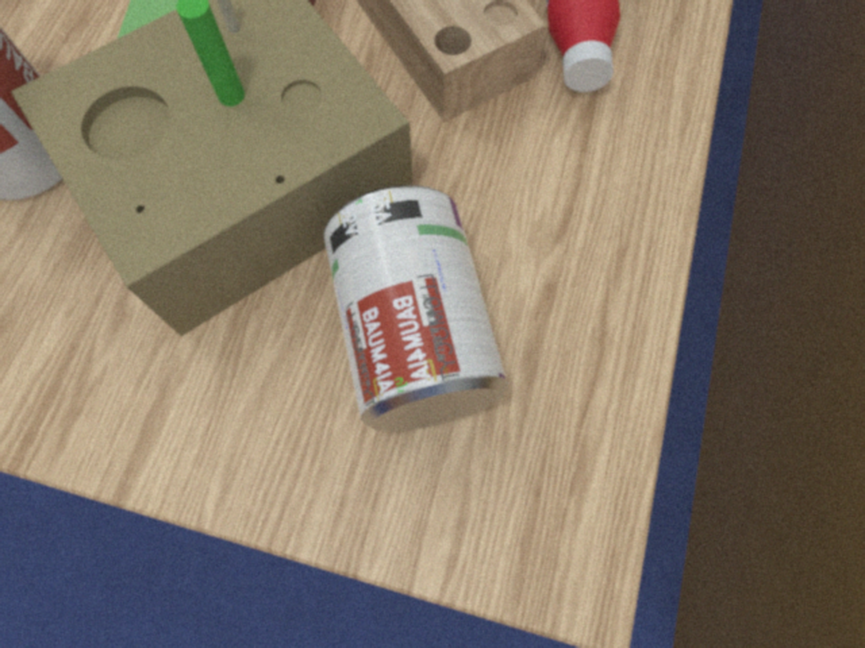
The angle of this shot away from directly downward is 20°.
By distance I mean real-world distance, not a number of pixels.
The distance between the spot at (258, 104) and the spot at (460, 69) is 0.121 m.
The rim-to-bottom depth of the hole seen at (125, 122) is 0.008 m.
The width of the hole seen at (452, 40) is 0.022 m.
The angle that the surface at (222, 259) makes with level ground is 90°.
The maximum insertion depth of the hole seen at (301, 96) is 0.003 m.
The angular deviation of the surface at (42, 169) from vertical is 0°.
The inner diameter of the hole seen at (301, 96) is 0.021 m.
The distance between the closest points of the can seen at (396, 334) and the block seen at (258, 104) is 0.012 m.
